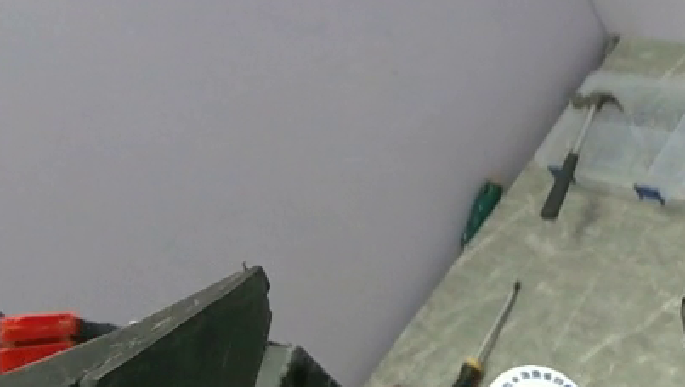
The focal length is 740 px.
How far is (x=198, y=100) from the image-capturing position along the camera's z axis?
0.709 metres

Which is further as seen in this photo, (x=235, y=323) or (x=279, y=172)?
(x=279, y=172)

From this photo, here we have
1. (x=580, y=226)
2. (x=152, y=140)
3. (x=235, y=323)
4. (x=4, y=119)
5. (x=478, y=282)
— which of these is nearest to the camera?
(x=235, y=323)

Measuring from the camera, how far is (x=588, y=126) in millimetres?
762

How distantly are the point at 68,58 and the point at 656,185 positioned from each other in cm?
52.5

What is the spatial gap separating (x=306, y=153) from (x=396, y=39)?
0.506ft

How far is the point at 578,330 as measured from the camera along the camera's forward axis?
672mm

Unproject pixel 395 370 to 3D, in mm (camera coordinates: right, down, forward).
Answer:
(59, 194, 809)

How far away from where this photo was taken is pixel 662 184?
664 mm

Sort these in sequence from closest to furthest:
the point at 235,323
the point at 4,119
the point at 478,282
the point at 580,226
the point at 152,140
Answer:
the point at 235,323, the point at 4,119, the point at 152,140, the point at 580,226, the point at 478,282

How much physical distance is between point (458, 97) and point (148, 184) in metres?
0.344

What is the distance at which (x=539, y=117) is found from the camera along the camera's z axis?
2.973ft

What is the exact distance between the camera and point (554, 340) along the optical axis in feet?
2.251

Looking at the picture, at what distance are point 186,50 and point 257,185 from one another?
14.4 cm

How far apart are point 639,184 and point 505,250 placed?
18.1 centimetres

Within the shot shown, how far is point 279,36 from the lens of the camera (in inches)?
28.74

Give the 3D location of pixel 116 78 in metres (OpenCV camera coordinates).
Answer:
(-0.184, -0.096, 0.673)

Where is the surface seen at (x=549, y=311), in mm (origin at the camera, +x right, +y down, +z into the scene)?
(206, 118, 712)

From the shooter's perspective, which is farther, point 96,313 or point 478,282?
point 478,282

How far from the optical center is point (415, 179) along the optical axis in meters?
0.837

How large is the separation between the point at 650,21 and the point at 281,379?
0.751 metres

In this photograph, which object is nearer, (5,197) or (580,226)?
(5,197)

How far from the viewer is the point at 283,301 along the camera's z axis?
2.603 ft
